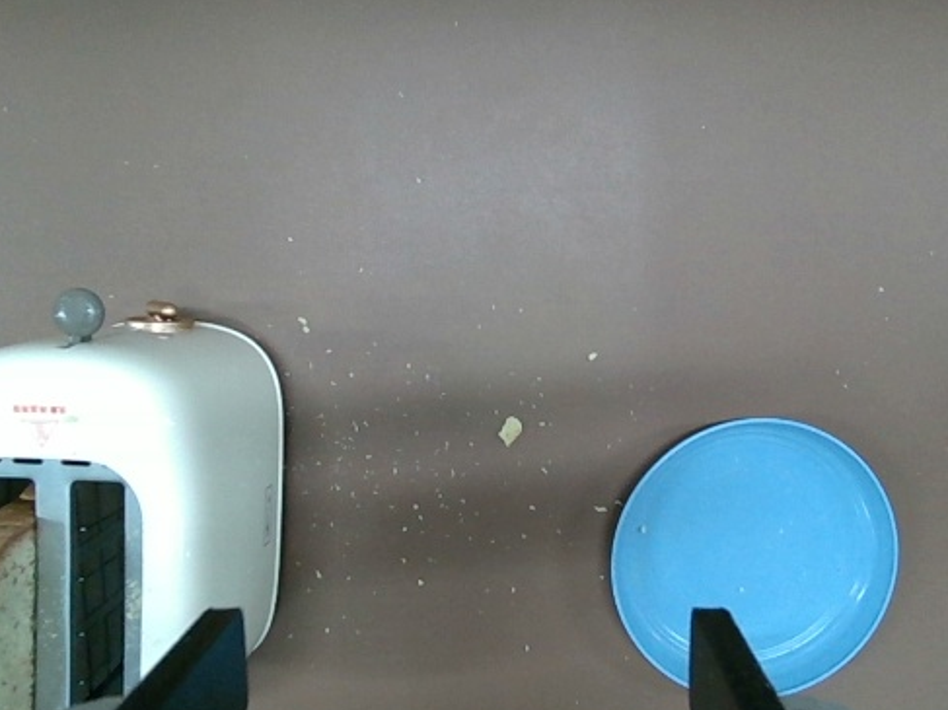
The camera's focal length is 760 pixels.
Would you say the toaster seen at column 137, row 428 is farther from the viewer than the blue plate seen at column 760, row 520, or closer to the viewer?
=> Closer.
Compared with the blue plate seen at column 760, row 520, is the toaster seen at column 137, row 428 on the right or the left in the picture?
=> Left.
